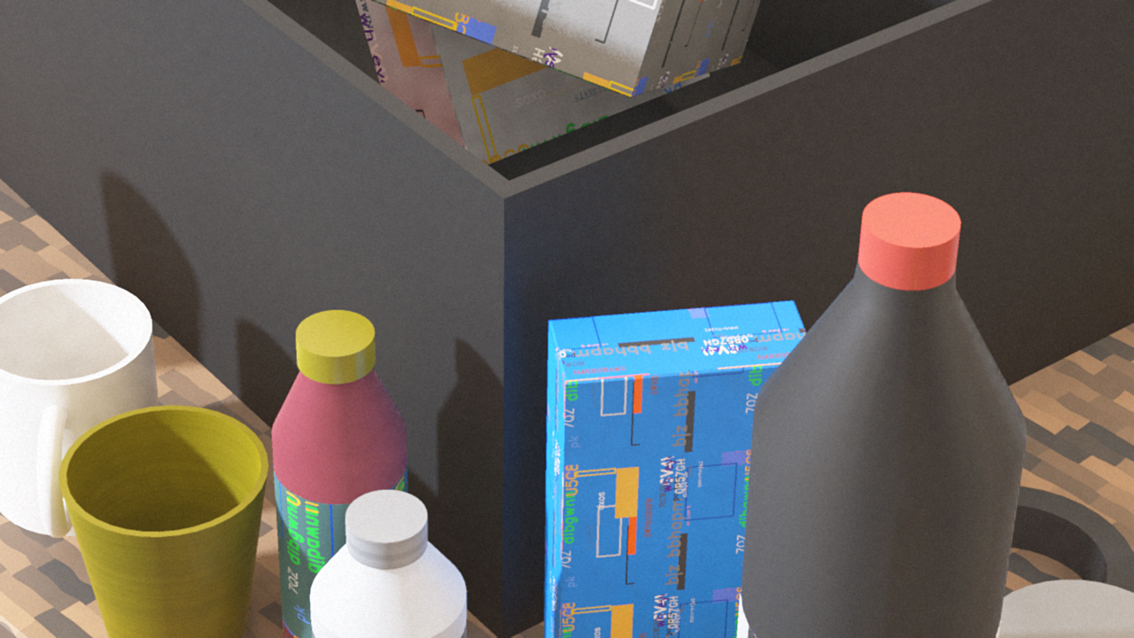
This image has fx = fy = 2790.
* **the mug near (64, 410) distance to camera:** 45.8 in.
* **the bottle near (885, 455) camera distance:** 34.0 in.
* **distance between the mug near (64, 410) and the bottle near (885, 455):** 16.9 in.
* **camera proximity point (742, 458) vs point (1098, 71):** Point (742, 458).
* **point (618, 451) compared to point (875, 17), nearer:** Point (618, 451).
* **the cup near (166, 493) z-depth:** 45.7 in.
* **distance from camera to point (40, 618):** 45.8 in.
* **point (189, 377) camera depth:** 51.1 in.
